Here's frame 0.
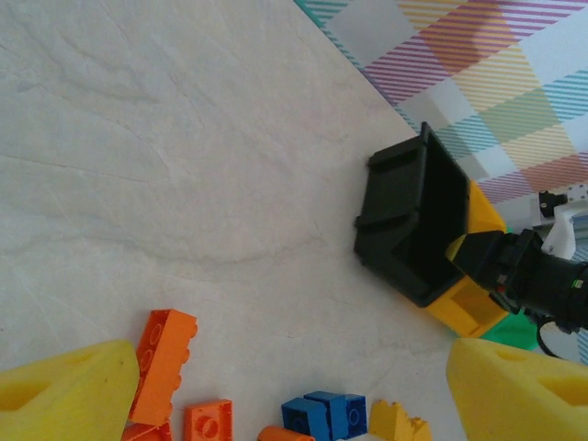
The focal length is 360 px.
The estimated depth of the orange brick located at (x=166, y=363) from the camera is 21 cm.
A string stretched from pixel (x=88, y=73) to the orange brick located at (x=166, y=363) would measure 20 cm.
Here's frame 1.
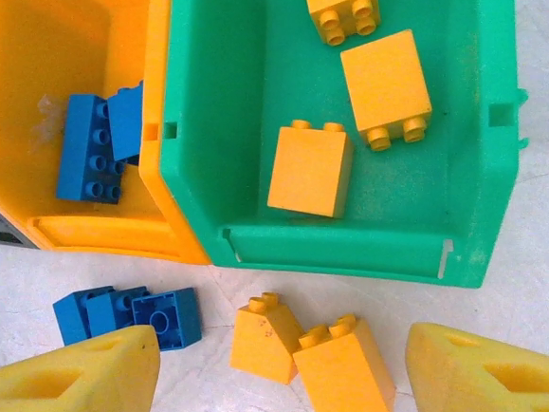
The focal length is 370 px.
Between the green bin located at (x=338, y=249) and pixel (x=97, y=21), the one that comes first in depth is the green bin located at (x=338, y=249).
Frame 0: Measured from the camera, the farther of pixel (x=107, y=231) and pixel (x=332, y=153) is pixel (x=332, y=153).
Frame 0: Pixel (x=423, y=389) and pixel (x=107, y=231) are 40 cm apart.
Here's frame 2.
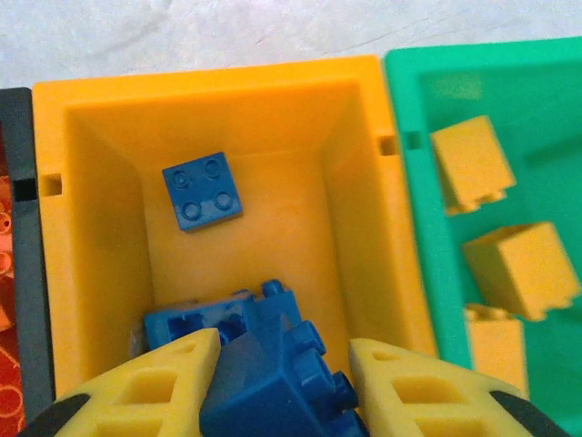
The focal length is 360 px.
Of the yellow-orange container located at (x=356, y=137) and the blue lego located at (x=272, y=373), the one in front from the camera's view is the blue lego.
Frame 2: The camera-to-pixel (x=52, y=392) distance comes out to 11 cm.
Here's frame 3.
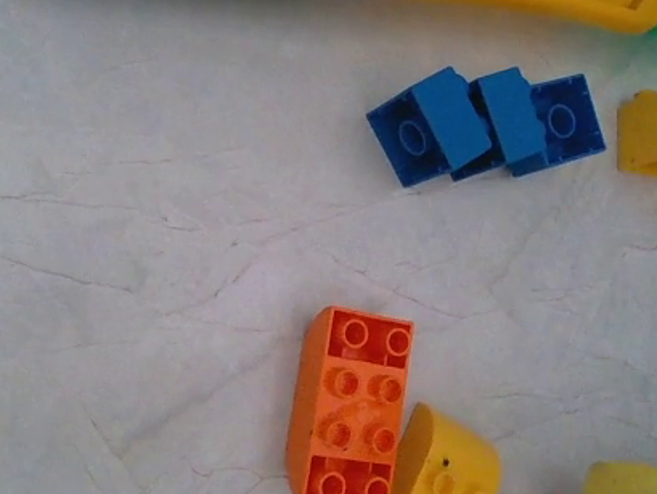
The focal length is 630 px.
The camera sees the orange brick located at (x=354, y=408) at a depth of 20 cm.
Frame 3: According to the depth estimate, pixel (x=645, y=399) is 28 cm from the camera.
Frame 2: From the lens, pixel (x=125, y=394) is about 6 cm away.
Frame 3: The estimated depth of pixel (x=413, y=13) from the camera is 26 cm.
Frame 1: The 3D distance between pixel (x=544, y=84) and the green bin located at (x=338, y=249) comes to 12 cm.
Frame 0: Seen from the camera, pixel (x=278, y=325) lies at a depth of 31 cm.
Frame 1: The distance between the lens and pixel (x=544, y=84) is 17 cm.
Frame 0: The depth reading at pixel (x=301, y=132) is 39 cm.
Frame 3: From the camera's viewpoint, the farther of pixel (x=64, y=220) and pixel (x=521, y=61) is pixel (x=521, y=61).
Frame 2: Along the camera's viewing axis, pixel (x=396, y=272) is 12 cm out.
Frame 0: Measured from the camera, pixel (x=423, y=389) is 44 cm away.
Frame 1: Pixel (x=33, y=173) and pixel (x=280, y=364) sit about 17 cm from each other.
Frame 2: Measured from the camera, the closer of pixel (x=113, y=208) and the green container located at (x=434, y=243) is the green container located at (x=434, y=243).
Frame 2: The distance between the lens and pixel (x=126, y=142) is 15 cm.
